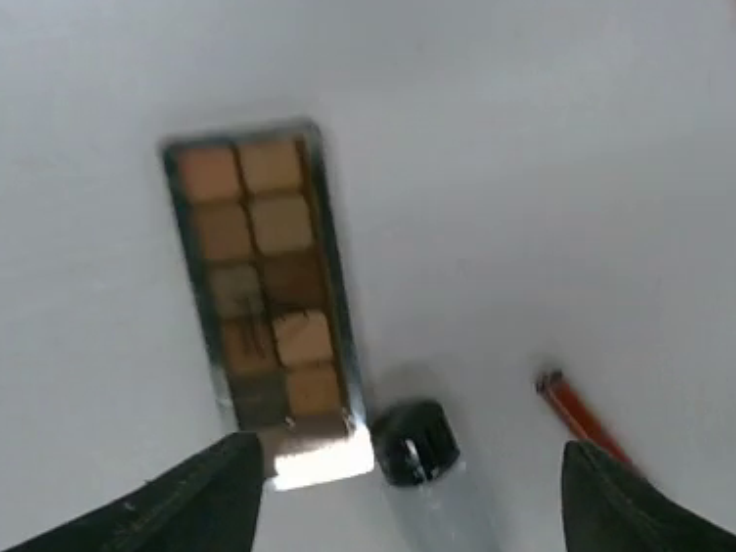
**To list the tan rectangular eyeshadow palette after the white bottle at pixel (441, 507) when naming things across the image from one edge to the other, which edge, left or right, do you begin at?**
Right

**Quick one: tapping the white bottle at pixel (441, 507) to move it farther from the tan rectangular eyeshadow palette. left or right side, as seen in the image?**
Left

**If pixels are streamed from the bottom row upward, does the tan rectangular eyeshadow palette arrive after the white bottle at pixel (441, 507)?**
Yes

